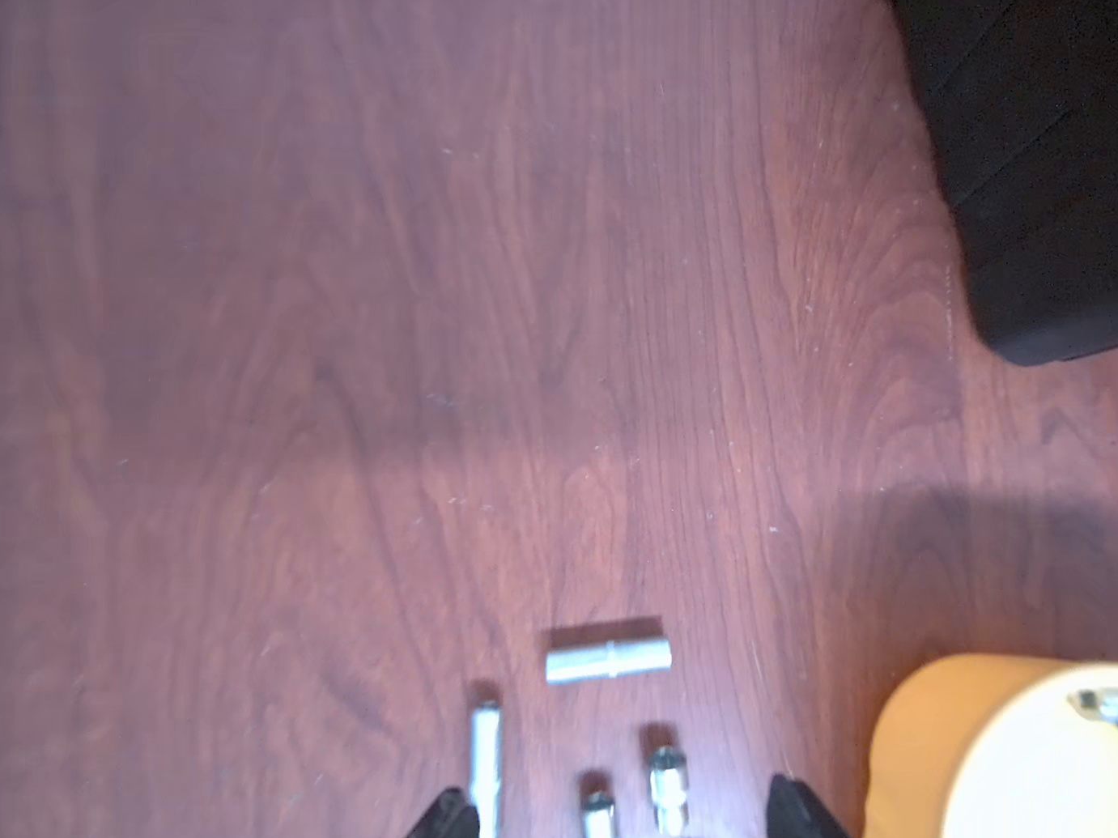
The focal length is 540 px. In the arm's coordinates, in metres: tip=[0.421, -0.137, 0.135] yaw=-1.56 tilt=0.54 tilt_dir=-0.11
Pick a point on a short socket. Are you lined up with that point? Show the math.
Short socket: at (669, 776)
Going straight down, the gripper lands at: (611, 653)
Error right in the image ~ 0.022 m
Error up in the image ~ -0.041 m
Image right, in the arm's axes = (cos(yaw), sin(yaw)) = (cos(-1.56), sin(-1.56)) = (0.011, -1.000)
Image up, in the arm's axes = (-sin(yaw), cos(yaw)) = (1.000, 0.011)
Move = error right * image right + error up * image up = 0.022 * (0.011, -1.000) + (-0.041) * (1.000, 0.011) = (-0.041, -0.022) m
Goal = tip + move = (0.421, -0.137) + (-0.041, -0.022) = (0.380, -0.159) m
Distance to move = sqrt((-0.041)**2 + (-0.022)**2) = 0.047 m
Lined up (within 0.02 m)? 0.047 >= 0.02, so no
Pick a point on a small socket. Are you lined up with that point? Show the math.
Small socket: at (486, 716)
Going straight down, the gripper lands at: (611, 653)
Error right in the image ~ -0.045 m
Error up in the image ~ -0.021 m
Image right, in the arm's axes = (cos(yaw), sin(yaw)) = (cos(-1.56), sin(-1.56)) = (0.011, -1.000)
Image up, in the arm's axes = (-sin(yaw), cos(yaw)) = (1.000, 0.011)
Move = error right * image right + error up * image up = -0.045 * (0.011, -1.000) + (-0.021) * (1.000, 0.011) = (-0.021, 0.045) m
Goal = tip + move = (0.421, -0.137) + (-0.021, 0.045) = (0.400, -0.092) m
Distance to move = sqrt((-0.021)**2 + 0.045**2) = 0.050 m
Lined up (within 0.02 m)? 0.050 >= 0.02, so no
